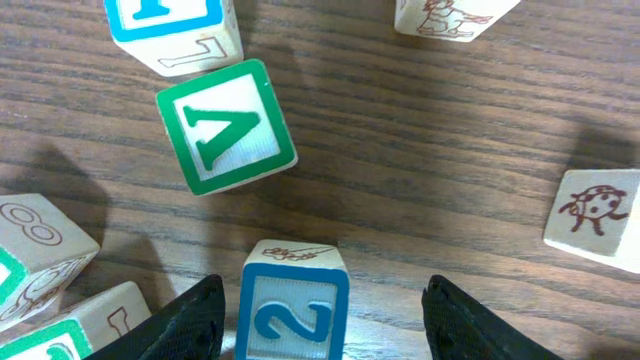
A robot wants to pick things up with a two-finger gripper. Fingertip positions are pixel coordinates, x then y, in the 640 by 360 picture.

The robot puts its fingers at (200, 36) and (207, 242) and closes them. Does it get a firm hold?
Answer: No

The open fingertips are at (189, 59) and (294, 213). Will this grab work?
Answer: No

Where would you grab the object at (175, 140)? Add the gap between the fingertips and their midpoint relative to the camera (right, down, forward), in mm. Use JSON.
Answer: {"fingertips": [[166, 165], [316, 109]], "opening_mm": 53, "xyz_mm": [-27, -15, 109]}

